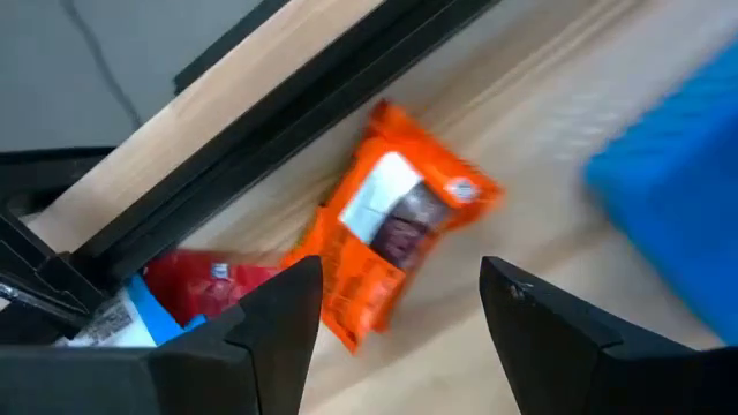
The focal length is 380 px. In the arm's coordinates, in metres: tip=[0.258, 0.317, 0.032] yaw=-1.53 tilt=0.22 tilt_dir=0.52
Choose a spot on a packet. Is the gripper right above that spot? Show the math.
Packet: pixel (411, 194)
Spot straight below the gripper: (406, 264)
Offset right in the image ≈ 0.002 m
Offset up in the image ≈ 0.022 m
Image right, in the arm's axes = (cos(yaw), sin(yaw)) = (cos(-1.53), sin(-1.53)) = (0.041, -0.999)
Image up, in the arm's axes = (-sin(yaw), cos(yaw)) = (0.999, 0.041)
Move = offset right * image right + offset up * image up = 0.002 * (0.041, -0.999) + 0.022 * (0.999, 0.041) = (0.022, -0.001) m
Target = tip + move = (0.258, 0.317) + (0.022, -0.001) = (0.280, 0.316) m
Length of the move = sqrt(0.022^2 + (-0.001)^2) = 0.022 m
Lined up (within 0.02 m)? 0.022 >= 0.02, so no
